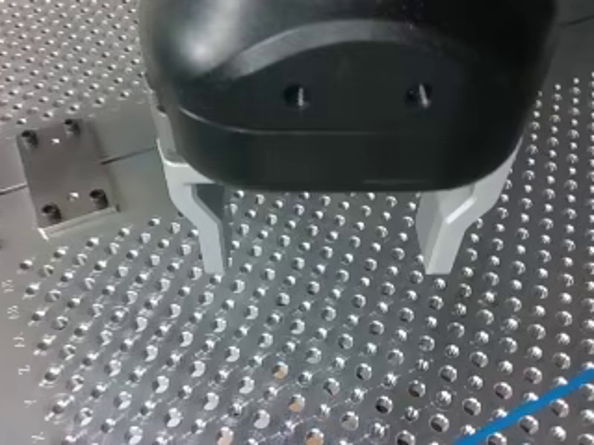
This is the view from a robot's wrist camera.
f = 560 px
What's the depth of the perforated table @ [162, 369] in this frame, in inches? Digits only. 11.8
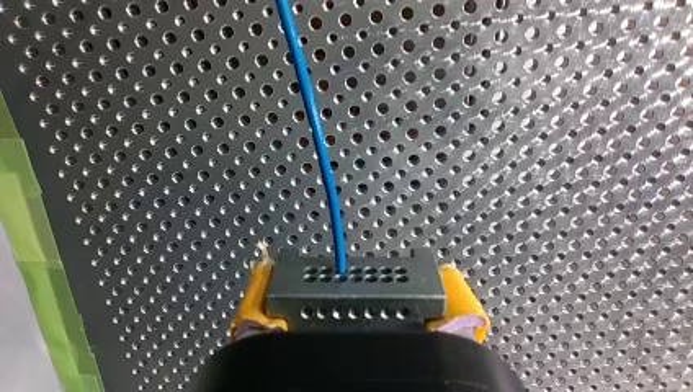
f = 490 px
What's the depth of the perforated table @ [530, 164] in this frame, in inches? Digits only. 14.2
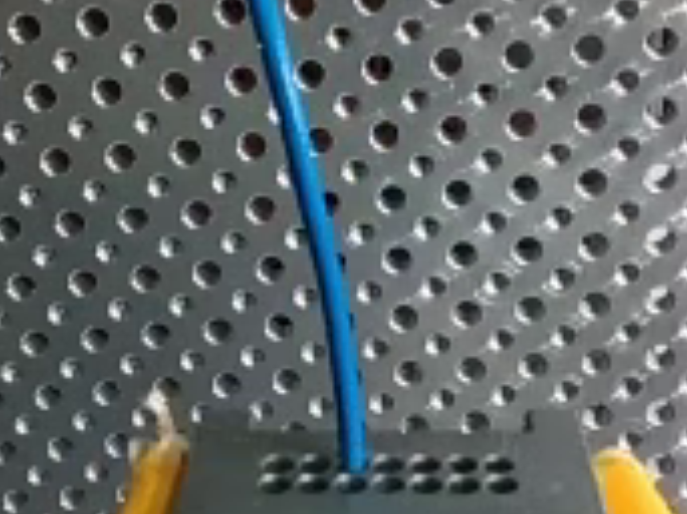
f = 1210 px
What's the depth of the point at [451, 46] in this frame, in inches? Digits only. 13.7
